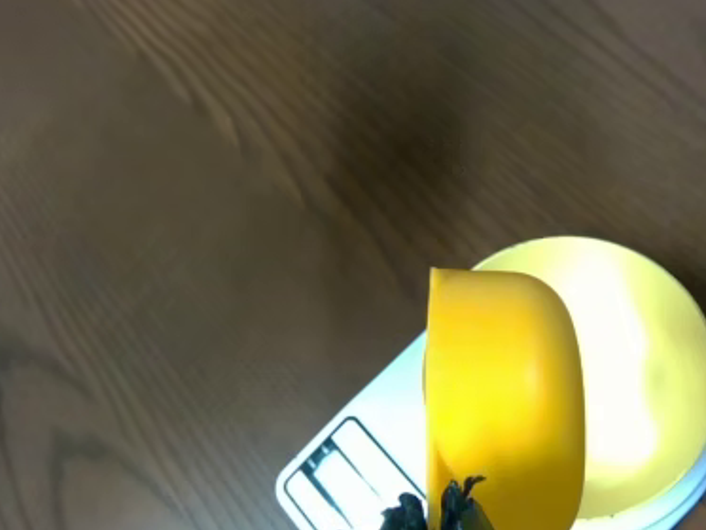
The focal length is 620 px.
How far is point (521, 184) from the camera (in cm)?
37.4
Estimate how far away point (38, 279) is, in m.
0.427
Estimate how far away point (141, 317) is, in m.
0.400
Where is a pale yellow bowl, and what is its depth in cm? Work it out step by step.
Pixel: (652, 366)
Endpoints: (568, 236), (669, 488)
Size in the image = sqrt((669 - 568)**2 + (488 - 236)**2) = 271 px
Physical size ~ 11.0 cm
Distance from the camera = focal length * physical size / size in the image = 620 * 11.0 / 271 = 25.2 cm
